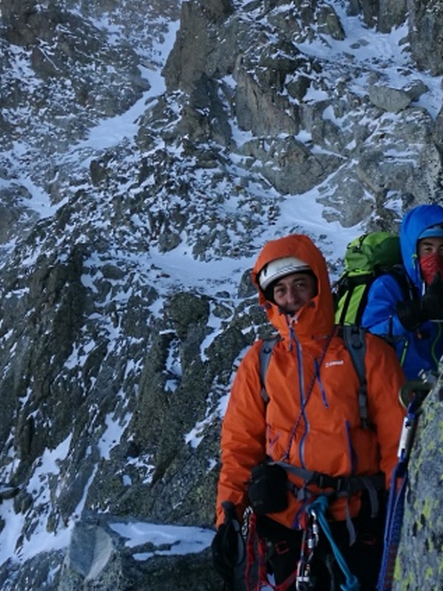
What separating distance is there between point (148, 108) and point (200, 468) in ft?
111

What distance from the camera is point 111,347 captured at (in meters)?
24.3

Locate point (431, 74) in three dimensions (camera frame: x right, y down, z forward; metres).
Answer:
(9.12, -9.72, 34.86)

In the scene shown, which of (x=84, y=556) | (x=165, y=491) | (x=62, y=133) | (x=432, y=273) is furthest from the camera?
(x=62, y=133)

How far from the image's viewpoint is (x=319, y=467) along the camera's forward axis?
471cm

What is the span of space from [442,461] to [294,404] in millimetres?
1343

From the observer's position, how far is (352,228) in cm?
2849

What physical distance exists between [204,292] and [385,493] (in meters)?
19.8

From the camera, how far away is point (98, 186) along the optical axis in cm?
3651

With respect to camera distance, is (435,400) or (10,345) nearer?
(435,400)

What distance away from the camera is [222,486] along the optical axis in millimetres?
5136

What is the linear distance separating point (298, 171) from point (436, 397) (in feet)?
99.2

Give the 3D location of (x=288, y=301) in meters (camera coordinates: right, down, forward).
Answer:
(0.39, 0.02, 4.86)

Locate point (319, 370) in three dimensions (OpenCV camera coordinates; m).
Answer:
(0.55, 0.41, 4.71)

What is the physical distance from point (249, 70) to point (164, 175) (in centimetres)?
933

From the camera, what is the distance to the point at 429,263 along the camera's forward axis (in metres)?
6.36

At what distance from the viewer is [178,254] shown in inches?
1121

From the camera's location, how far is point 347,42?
3942cm

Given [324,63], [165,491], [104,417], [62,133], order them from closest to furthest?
[165,491] < [104,417] < [324,63] < [62,133]

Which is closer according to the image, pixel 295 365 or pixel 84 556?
pixel 295 365

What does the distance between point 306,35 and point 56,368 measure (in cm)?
2404

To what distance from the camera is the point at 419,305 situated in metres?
6.02

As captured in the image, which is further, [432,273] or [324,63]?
[324,63]
